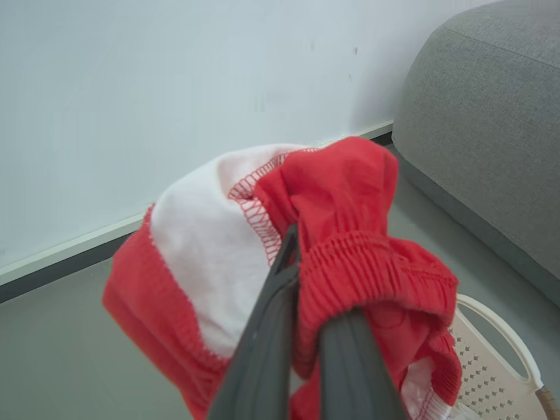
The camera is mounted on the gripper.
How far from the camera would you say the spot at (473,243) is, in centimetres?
About 48.3 cm.

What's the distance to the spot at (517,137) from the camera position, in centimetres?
The depth is 32.1 cm.

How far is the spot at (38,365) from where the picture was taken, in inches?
Depth: 16.3 in.

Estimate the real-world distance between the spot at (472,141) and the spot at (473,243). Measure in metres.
Around 0.211 m, point to point.

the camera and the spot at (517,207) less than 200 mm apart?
No

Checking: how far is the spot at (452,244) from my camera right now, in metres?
Close to 0.491 m.

